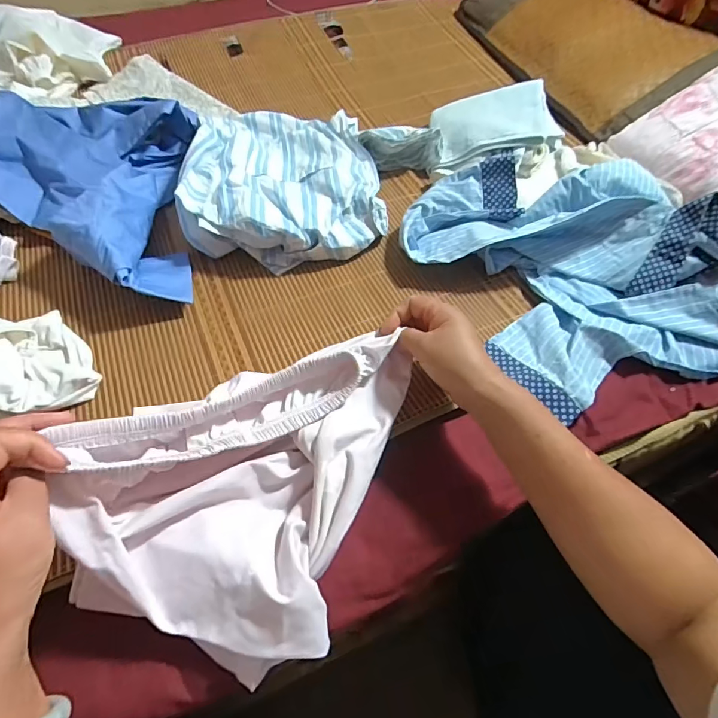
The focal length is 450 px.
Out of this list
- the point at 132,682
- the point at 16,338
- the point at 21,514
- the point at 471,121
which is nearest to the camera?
the point at 21,514

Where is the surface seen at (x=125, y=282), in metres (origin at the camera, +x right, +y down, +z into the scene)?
(-0.262, -0.087, 0.508)

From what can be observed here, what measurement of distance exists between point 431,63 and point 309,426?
91.9cm

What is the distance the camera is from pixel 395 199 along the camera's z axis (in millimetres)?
737

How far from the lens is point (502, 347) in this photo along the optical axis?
52.8 centimetres

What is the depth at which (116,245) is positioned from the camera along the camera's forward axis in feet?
1.698

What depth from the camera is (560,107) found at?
846 mm

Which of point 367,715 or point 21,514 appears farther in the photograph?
point 367,715

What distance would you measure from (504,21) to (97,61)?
2.772ft

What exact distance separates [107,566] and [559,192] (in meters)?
0.651

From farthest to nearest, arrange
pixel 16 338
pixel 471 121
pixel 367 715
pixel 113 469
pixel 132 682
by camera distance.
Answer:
pixel 471 121 > pixel 367 715 > pixel 16 338 > pixel 132 682 > pixel 113 469

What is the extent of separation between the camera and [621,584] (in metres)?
0.339

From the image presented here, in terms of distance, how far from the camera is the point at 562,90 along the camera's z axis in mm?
867

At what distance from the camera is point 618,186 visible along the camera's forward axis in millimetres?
616

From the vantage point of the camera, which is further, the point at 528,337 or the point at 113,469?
the point at 528,337

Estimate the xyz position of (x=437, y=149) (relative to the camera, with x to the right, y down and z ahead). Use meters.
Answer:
(0.128, -0.341, 0.726)

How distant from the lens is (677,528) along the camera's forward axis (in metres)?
0.348

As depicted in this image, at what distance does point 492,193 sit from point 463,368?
14.55 inches

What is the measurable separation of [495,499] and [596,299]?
28.8cm

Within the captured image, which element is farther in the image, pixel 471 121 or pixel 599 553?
pixel 471 121

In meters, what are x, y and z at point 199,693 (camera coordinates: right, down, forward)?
(-0.125, 0.262, 0.367)

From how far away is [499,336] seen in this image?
544 millimetres

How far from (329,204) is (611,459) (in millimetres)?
465
